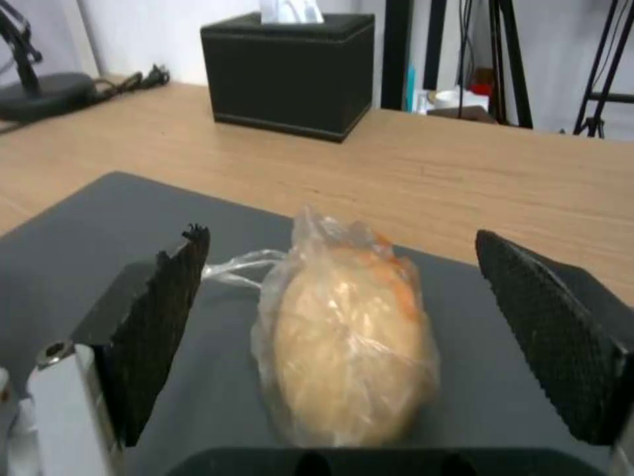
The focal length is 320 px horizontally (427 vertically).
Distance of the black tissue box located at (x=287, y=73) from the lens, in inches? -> ~15.2 in
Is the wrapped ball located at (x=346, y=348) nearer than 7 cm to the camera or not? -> No
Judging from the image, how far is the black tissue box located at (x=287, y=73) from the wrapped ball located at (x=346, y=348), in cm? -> ~31.6 cm
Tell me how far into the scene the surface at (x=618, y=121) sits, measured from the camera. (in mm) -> ~2138 mm
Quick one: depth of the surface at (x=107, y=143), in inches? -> ~17.1 in
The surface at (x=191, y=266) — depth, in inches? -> ~4.3 in
